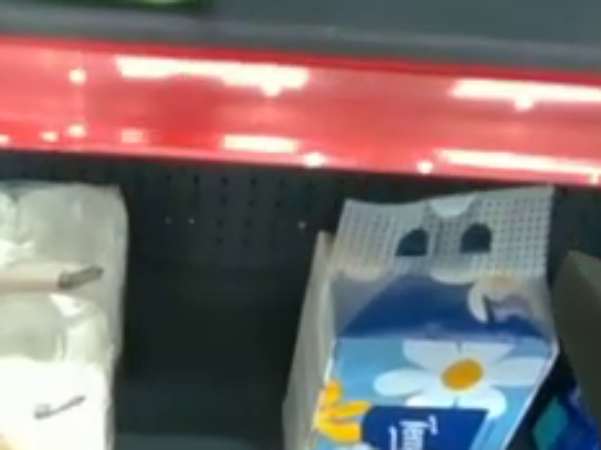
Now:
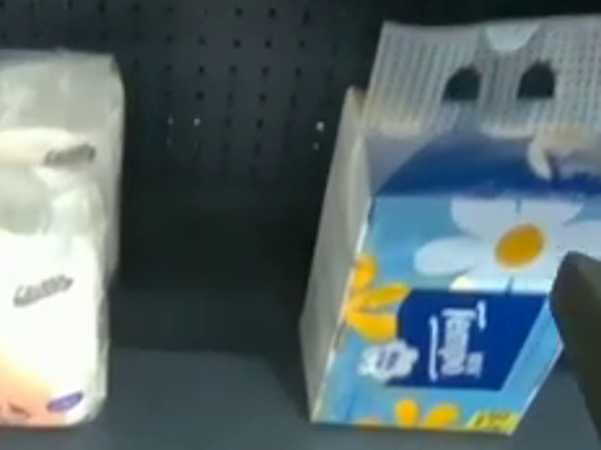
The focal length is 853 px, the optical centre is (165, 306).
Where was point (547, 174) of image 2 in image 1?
[484, 317]
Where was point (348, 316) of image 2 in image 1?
[319, 425]
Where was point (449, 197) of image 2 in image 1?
[401, 339]
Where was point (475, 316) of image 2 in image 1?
[427, 426]
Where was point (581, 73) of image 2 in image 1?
[512, 232]
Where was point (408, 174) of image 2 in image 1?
[367, 317]
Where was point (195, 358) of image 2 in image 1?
[190, 443]
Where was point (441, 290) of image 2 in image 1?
[398, 406]
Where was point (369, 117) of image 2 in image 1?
[335, 263]
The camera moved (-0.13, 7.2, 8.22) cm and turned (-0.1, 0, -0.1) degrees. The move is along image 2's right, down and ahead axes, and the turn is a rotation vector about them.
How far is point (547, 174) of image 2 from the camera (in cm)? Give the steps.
In image 1: (484, 317)
Lens distortion: small
Without the rotation = (484, 317) rotated by (0.1, 0, 0.1) degrees = (484, 316)
Disparity in y = 316 - 174 = 142 px
Pixels from centre = 316 - 306 = 10 px
Depth = (focal length · move down - pixels from centre · move ahead) / disparity = (853 · 7.2 - 10 · 8.22) / 142 = (6141.6 - 82.2) / 142 = 6059.4 / 142 = 42.7 cm
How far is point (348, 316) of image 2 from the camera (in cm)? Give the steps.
In image 1: (319, 425)
Lens distortion: small
Without the rotation = (319, 425) rotated by (0.1, 0, 0.1) degrees = (319, 424)
Disparity in y = 424 - 316 = 108 px
Pixels from centre = 424 - 306 = 118 px
Depth = (focal length · move down - pixels from centre · move ahead) / disparity = (853 · 7.2 - 118 · 8.22) / 108 = (6141.6 - 969.96) / 108 = 5171.64 / 108 = 47.9 cm
